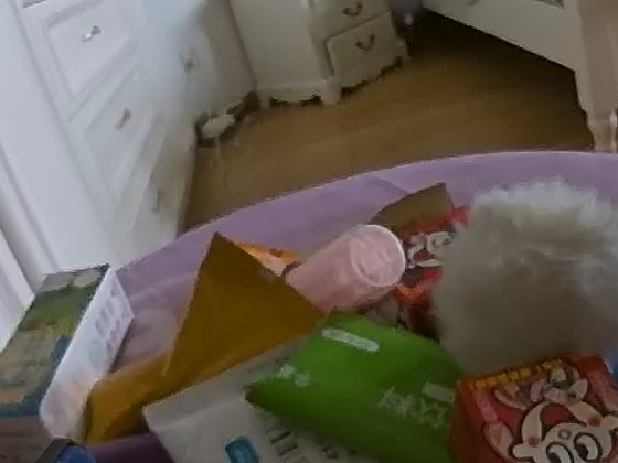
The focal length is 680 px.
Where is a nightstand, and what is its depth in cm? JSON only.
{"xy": [315, 22], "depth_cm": 254.9}
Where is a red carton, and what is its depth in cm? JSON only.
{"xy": [554, 454], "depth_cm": 16.1}
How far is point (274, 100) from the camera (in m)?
2.801
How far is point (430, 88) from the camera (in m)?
2.501
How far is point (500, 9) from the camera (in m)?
2.083
